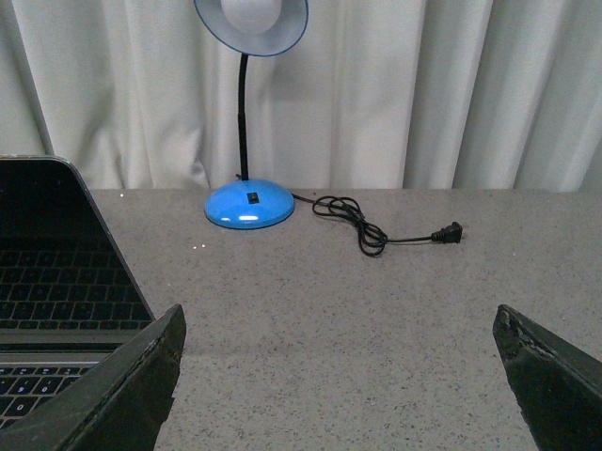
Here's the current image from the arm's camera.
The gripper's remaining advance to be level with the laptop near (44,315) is 14.6 centimetres.
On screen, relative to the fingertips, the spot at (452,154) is higher.
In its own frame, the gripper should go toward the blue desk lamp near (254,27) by 5.7 centimetres left and 5.9 centimetres up.
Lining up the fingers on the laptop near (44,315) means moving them 21.3 centimetres left and 13.8 centimetres down.
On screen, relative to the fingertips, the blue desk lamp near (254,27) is higher.
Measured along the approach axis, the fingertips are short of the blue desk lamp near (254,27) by 35.8 centimetres.
